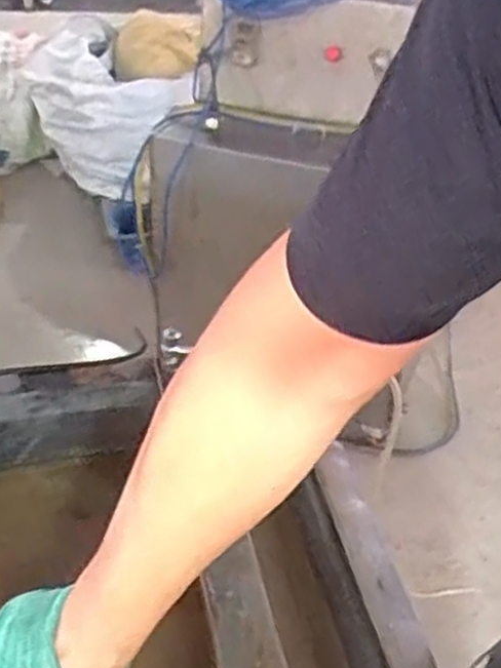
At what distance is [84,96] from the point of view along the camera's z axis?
8.758 feet

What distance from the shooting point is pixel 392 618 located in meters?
0.560

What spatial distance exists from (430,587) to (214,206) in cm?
93.9

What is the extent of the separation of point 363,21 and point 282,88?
0.763ft

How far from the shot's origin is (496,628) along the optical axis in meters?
1.554

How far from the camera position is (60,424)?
786 millimetres

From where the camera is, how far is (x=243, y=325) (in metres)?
0.402

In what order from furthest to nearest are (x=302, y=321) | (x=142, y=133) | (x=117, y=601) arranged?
(x=142, y=133)
(x=117, y=601)
(x=302, y=321)

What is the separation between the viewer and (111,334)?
246.6 centimetres

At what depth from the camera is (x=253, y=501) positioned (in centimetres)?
43.8

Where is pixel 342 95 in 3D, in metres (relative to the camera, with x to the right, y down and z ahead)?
(0.206, -0.528, 1.761)

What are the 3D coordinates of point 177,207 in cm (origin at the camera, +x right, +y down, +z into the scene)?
(-16.0, -27.5, 173.1)

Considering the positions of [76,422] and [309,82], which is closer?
[76,422]

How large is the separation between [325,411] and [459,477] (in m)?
1.611

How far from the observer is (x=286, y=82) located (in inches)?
69.67

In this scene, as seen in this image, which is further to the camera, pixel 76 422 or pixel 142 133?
pixel 142 133

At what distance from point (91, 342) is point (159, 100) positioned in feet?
3.147

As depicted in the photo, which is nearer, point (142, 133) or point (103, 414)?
point (103, 414)

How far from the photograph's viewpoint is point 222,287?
172.6cm

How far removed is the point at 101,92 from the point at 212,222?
47.50 inches

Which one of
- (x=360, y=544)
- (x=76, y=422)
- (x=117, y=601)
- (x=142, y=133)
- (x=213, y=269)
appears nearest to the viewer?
(x=117, y=601)

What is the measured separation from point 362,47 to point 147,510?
5.051ft

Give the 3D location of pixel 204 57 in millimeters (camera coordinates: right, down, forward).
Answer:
(-100, -613, 1782)
